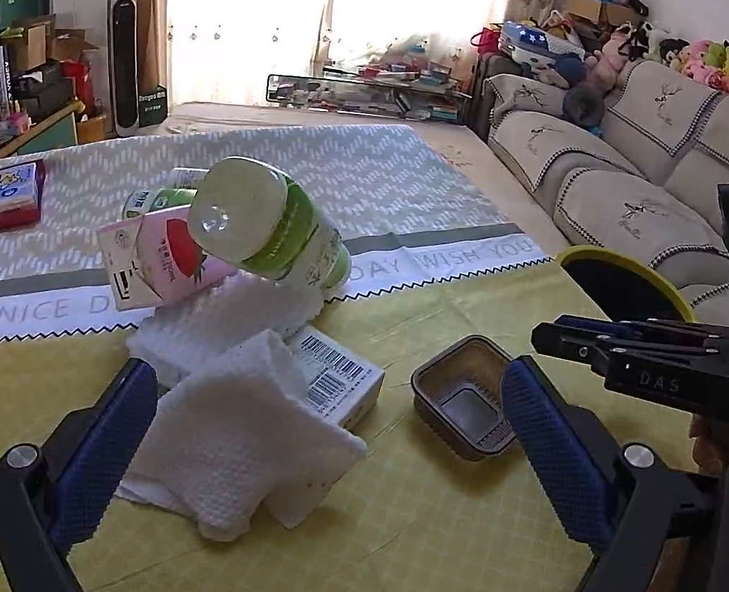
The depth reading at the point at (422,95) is 254.8 cm.
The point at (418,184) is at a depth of 51.5 cm.
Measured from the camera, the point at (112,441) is 8.3 cm away.
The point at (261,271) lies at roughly 20.4 cm from the camera.
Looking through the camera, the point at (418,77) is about 254.4 cm away.
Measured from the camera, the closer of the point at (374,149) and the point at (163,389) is the point at (163,389).
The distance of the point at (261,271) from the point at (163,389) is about 7.8 cm.
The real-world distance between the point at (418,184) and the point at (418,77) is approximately 240.3 cm.
